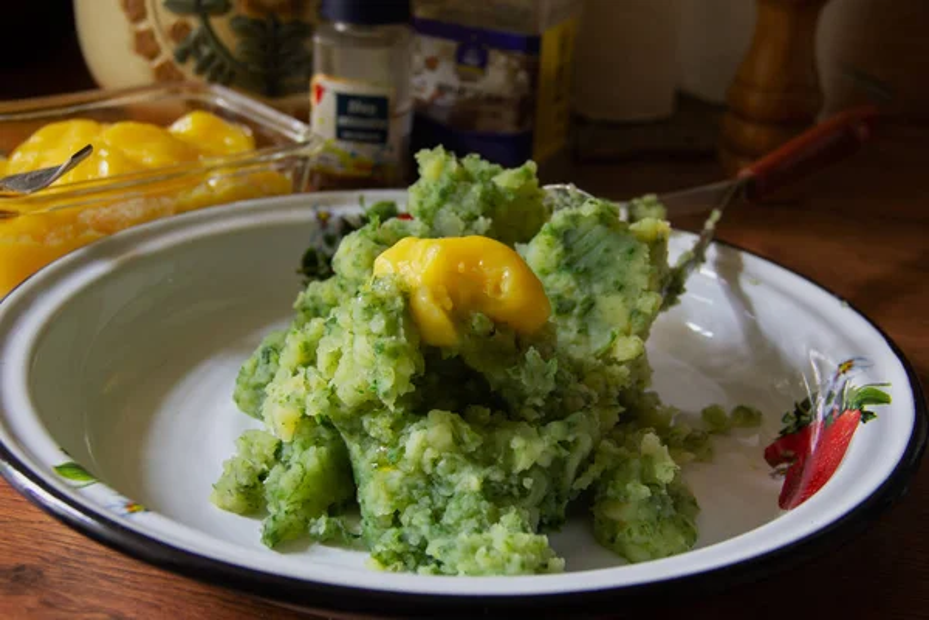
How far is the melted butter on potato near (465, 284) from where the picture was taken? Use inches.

~15.9 in

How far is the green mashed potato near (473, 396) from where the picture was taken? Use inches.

~16.4 in

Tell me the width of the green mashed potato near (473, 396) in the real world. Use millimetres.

~116 mm

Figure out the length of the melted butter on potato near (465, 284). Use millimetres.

~46 mm

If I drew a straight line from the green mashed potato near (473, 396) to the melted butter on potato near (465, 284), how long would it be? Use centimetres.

~3.2 cm

